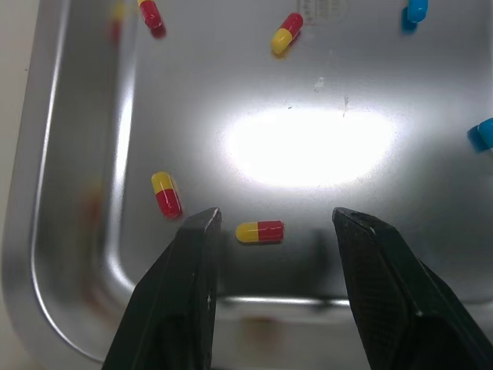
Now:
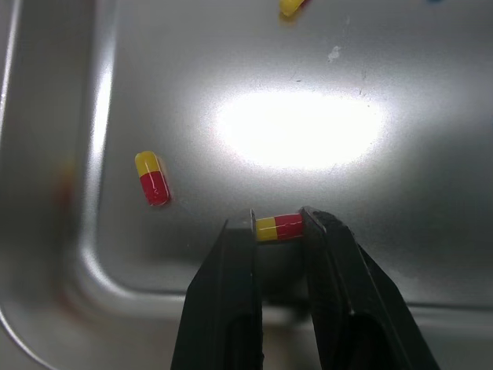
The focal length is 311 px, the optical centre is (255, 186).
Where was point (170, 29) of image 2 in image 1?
[180, 69]
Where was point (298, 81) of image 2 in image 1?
[289, 108]
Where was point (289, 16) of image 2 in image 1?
[279, 53]
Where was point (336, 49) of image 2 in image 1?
[321, 79]
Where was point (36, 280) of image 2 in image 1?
[70, 282]
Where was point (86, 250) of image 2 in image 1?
[111, 258]
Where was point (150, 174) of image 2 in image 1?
[164, 191]
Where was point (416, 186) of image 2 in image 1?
[397, 195]
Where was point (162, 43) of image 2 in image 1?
[174, 81]
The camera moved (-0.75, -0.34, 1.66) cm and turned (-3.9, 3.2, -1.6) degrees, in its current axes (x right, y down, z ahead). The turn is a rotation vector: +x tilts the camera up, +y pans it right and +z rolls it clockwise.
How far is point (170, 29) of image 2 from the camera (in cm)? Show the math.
Match in image 1: (180, 69)
Lens distortion: small
Corrected for the turn = (180, 69) rotated by (3.9, -3.2, 1.6) degrees = (163, 40)
Parallax in y = 40 - 29 = 11 px
Pixels from centre = 40 - 186 = -146 px
Depth = (focal length × move down - pixels from centre × move ahead) / parallax = (311 × (-0.34) - (-146) × 1.66) / 11 = (-105.74 - (-242.36)) / 11 = 136.62 / 11 = 12.4 cm
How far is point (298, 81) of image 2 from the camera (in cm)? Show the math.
Match in image 1: (289, 108)
Lens distortion: small
Corrected for the turn = (289, 108) rotated by (3.9, -3.2, 1.6) degrees = (274, 86)
Parallax in x = 274 - 298 = -24 px
Pixels from centre = 274 - 255 = 19 px
Depth = (focal length × move right - pixels from centre × move ahead) / parallax = (311 × (-0.75) - 19 × 1.66) / (-24) = (-233.25 - 31.54) / (-24) = -264.79 / (-24) = 11.0 cm
